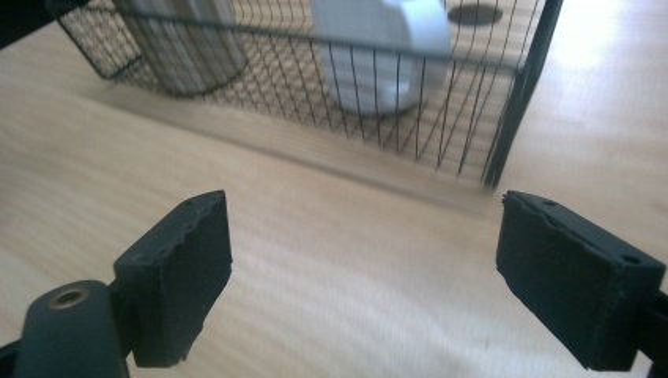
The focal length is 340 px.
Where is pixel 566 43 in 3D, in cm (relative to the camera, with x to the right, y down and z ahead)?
(18.7, -11.7, 27.3)

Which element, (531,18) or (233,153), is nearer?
(233,153)

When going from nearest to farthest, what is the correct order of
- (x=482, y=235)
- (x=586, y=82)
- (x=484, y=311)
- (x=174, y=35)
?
1. (x=484, y=311)
2. (x=482, y=235)
3. (x=586, y=82)
4. (x=174, y=35)

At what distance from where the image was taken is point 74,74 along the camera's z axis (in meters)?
0.371

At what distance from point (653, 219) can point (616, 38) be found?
0.575ft

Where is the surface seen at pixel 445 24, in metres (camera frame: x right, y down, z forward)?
(0.054, -0.079, 0.164)

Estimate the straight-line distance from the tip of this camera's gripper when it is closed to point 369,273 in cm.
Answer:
7.6

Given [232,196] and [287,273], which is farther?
[232,196]

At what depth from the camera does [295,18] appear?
36.9cm

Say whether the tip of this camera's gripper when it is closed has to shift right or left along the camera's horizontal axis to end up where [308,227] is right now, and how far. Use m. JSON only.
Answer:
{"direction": "left", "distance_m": 0.024}

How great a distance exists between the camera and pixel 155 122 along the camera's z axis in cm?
29.1

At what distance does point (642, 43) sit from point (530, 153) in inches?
5.97

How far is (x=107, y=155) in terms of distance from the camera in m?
0.274

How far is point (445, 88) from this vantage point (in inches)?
10.21

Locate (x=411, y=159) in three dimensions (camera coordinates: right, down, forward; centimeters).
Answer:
(5.0, -1.8, 22.0)

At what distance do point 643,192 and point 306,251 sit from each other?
184 millimetres

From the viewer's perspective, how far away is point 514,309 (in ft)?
0.514

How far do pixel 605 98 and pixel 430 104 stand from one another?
114 millimetres

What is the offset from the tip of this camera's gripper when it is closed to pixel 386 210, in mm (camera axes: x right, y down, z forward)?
(22, 6, 87)

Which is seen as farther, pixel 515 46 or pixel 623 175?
pixel 515 46

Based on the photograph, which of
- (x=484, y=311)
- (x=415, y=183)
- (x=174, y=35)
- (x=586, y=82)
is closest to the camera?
(x=484, y=311)

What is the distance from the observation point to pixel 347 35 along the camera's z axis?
204mm

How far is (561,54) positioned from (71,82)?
46.7 centimetres

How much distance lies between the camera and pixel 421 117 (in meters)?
0.244

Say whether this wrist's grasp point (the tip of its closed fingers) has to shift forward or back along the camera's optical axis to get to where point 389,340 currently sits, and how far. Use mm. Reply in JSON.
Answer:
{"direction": "forward", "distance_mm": 44}

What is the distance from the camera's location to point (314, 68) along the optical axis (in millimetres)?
303

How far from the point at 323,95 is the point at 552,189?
172 millimetres
